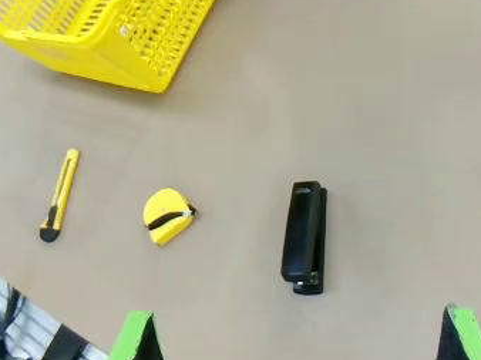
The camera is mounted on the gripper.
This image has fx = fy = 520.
Can I get the width of the black stapler? A rough figure will do. Reply in plain English. Answer: The breadth of the black stapler is about 4 centimetres.
how long is the black stapler
A rough figure will do. Reply in plain English. Answer: In the real world, the longest dimension of the black stapler is about 12 centimetres.
Which is the more distant of the yellow basket and the black stapler? Reply in plain English. Answer: Of the pair the yellow basket and the black stapler, the one farther out is the yellow basket.
